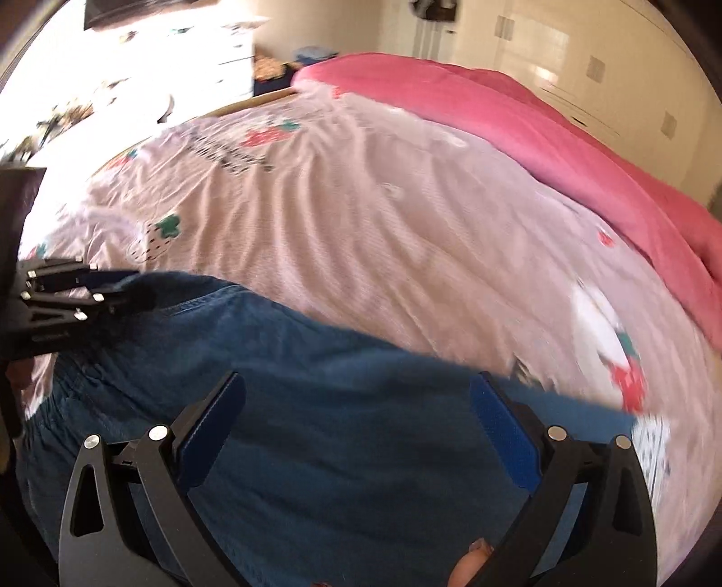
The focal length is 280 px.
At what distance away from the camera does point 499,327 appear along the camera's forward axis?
0.197 m

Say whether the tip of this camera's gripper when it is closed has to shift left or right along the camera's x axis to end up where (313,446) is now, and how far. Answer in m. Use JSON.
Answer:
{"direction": "left", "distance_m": 0.025}

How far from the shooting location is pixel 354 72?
53.1 centimetres

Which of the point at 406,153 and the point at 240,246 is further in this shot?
the point at 406,153

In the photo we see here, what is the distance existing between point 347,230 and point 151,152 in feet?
1.340

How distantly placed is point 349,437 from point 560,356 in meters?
0.182

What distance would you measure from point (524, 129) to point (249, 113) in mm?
558

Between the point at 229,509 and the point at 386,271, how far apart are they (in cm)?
19.9

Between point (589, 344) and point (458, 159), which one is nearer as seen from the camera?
point (589, 344)

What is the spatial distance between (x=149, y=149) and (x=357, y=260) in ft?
1.498

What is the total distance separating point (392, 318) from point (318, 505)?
0.132 metres

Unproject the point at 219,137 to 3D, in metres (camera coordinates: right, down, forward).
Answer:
(-0.243, -0.279, 0.380)

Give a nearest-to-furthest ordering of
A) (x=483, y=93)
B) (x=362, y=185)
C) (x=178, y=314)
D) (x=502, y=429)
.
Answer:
1. (x=502, y=429)
2. (x=178, y=314)
3. (x=362, y=185)
4. (x=483, y=93)

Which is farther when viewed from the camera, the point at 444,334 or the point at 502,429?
the point at 444,334

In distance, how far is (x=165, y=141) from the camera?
1.182 ft

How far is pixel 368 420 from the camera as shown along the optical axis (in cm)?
14.1

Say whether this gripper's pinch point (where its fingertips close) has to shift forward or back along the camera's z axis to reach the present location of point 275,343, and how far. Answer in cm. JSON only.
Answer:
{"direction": "forward", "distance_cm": 2.7}

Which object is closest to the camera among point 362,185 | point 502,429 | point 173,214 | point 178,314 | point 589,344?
point 502,429

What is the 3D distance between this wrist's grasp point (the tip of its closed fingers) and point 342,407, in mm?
30

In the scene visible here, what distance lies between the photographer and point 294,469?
0.118 m

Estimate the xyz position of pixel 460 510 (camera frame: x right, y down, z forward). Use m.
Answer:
(0.057, 0.117, 0.112)

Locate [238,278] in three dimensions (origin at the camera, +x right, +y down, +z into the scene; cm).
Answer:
(-9.6, -1.5, 20.7)

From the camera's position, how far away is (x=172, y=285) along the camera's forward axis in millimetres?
165

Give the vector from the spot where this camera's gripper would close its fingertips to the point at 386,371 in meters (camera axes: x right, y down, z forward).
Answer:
(0.015, 0.006, 0.026)

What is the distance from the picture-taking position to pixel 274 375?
0.477ft

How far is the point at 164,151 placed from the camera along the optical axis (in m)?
0.339

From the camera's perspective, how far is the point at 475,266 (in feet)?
0.767
